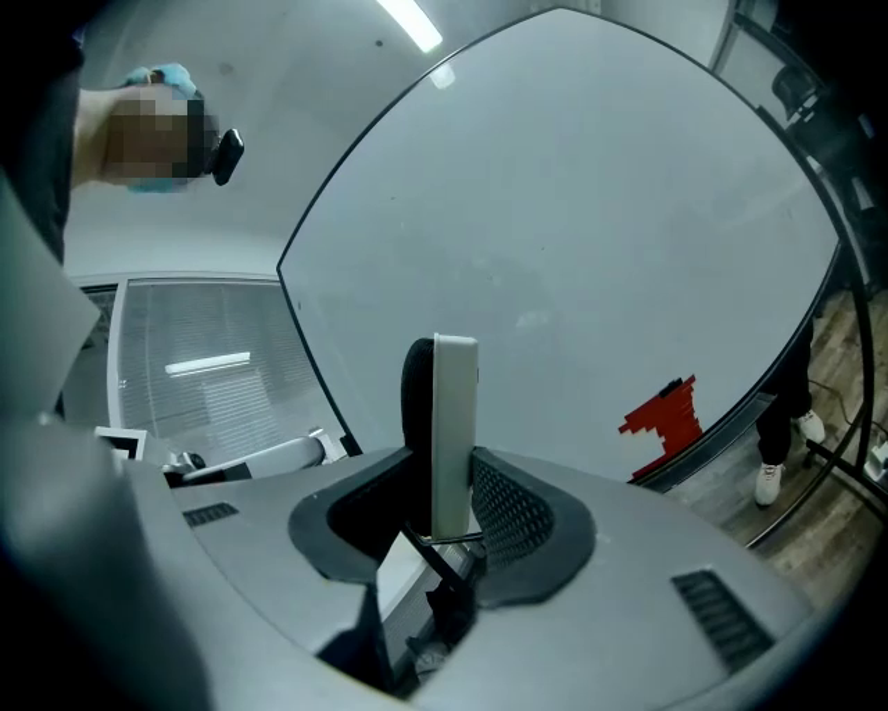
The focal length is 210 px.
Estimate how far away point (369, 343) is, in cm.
36.9
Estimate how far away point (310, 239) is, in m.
0.430
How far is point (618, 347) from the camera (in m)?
0.200
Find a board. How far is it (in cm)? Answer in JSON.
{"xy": [583, 224], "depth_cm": 19.9}
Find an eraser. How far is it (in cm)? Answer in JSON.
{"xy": [454, 404], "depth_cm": 10.3}
